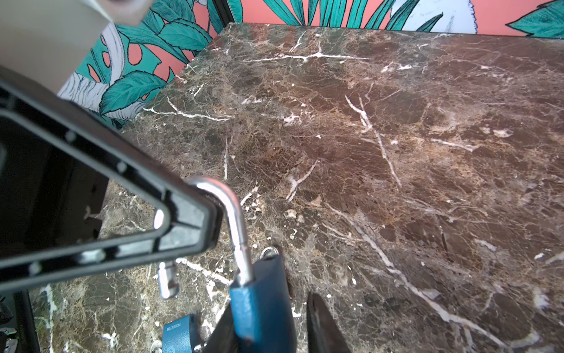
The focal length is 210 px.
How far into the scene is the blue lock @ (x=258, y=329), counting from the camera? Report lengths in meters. 0.067 m
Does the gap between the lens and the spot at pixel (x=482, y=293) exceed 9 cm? yes
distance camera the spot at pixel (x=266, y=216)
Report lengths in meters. 0.280 m
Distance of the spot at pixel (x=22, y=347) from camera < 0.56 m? yes
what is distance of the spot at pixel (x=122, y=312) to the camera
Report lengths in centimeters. 26.5 cm
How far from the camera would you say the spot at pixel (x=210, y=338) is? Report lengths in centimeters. 6.5 cm
